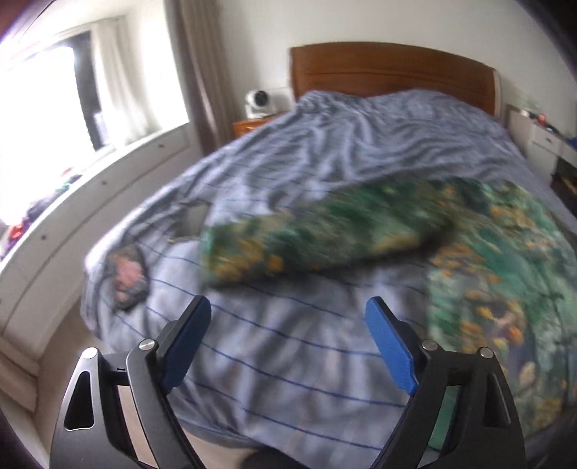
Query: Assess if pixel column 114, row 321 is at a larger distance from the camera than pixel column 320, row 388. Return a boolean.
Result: true
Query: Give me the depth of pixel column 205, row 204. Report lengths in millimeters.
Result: 543 mm
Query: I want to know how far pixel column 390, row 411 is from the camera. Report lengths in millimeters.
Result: 156 mm
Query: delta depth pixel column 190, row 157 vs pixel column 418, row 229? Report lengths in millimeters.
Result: 1679 mm
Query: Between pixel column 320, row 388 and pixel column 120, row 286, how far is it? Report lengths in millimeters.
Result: 390 mm
